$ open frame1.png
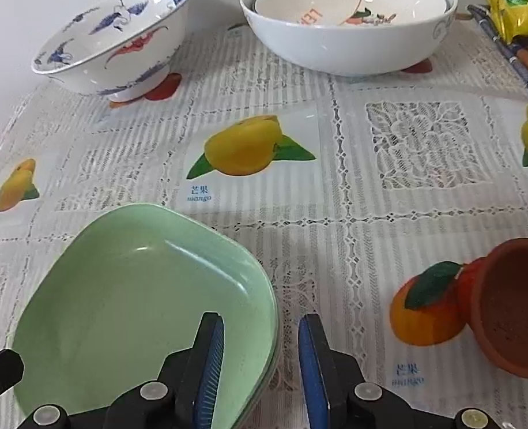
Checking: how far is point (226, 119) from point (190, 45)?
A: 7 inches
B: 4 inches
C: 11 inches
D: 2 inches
A
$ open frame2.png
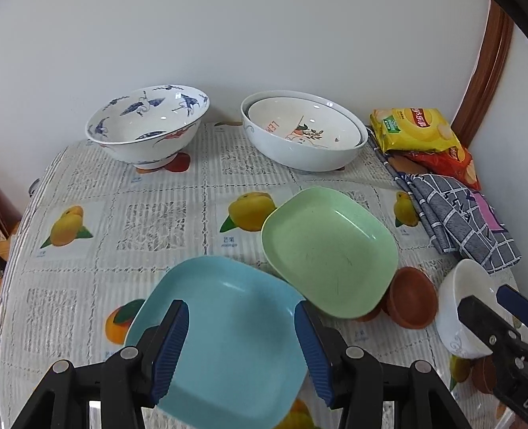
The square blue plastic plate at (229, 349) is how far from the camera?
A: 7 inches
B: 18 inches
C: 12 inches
A
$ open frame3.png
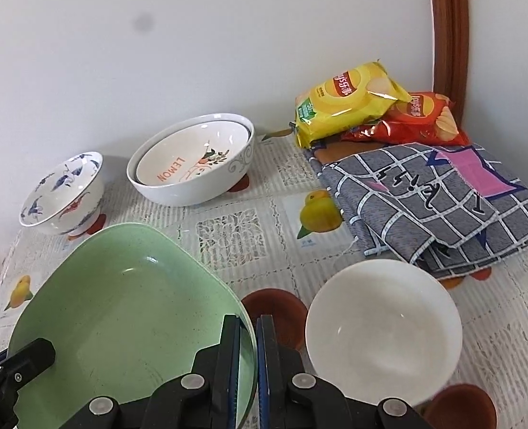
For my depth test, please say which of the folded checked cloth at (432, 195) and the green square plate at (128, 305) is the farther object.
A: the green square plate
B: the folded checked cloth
B
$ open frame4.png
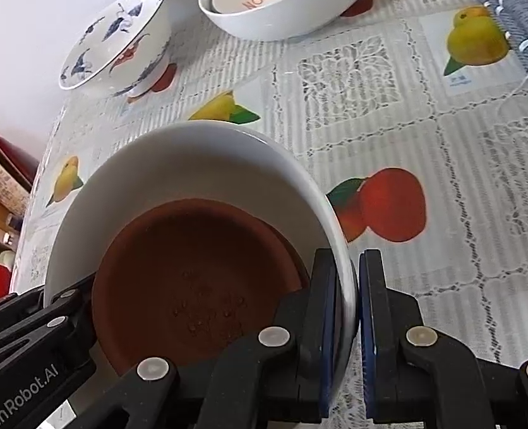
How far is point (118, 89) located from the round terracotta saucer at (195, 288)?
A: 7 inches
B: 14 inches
B
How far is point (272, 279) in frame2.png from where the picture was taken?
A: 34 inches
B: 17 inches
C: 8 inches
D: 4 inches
C
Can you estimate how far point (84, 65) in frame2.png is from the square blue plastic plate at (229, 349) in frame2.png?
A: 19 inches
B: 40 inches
A
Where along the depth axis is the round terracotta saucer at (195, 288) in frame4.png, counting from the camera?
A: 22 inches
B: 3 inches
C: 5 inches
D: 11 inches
C
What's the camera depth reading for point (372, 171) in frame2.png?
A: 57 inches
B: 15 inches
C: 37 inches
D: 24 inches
B
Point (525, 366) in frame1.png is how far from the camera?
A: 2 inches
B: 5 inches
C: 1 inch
B
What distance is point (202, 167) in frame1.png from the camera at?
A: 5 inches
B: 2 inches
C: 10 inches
C
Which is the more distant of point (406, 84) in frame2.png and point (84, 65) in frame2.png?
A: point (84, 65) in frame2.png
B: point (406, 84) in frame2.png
B
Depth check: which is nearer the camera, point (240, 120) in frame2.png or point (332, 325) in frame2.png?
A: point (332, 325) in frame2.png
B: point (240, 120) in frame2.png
A
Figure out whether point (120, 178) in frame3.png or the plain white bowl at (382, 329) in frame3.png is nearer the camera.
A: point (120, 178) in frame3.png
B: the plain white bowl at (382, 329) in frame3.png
B
